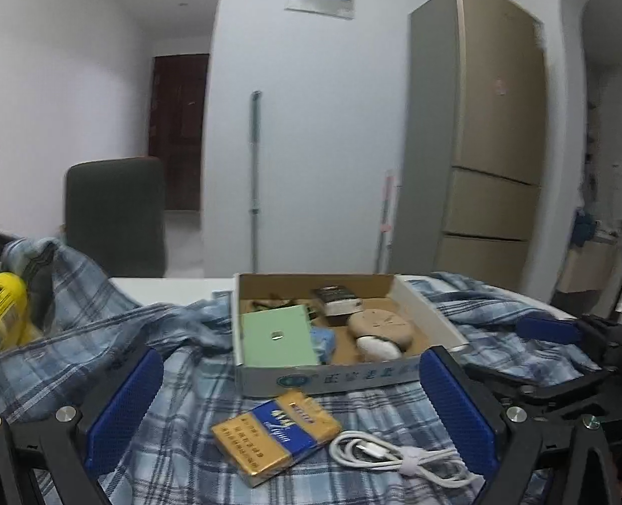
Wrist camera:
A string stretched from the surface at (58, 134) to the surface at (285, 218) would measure 1.9 meters.
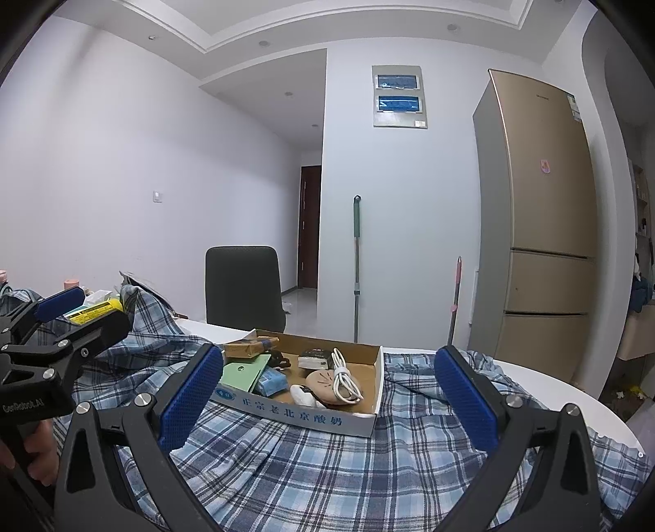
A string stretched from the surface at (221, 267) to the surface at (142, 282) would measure 0.5 meters.
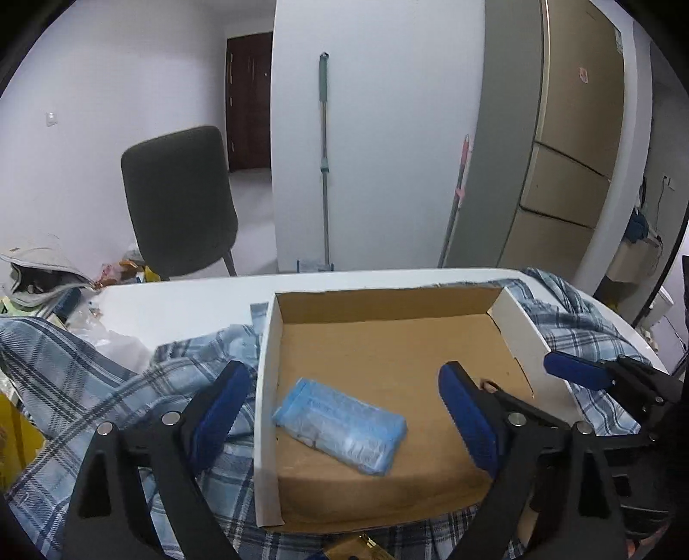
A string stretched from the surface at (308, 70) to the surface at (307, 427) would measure 1.2 meters.
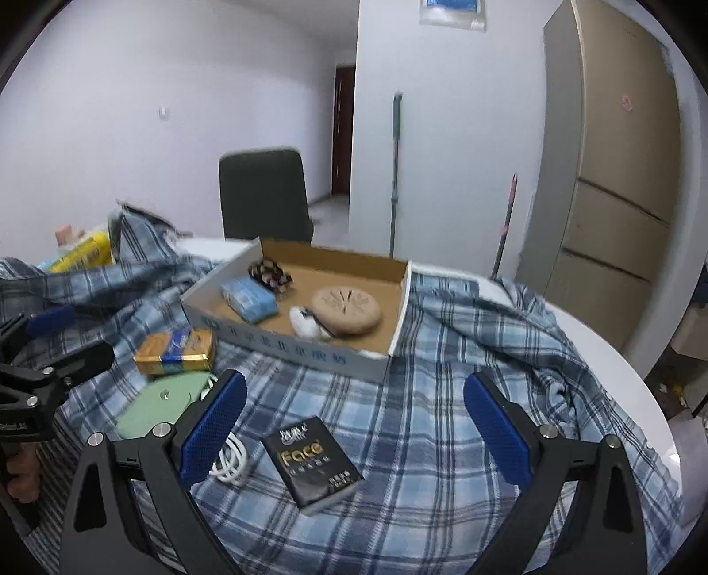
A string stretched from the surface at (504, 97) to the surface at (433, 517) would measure 1.5 meters.
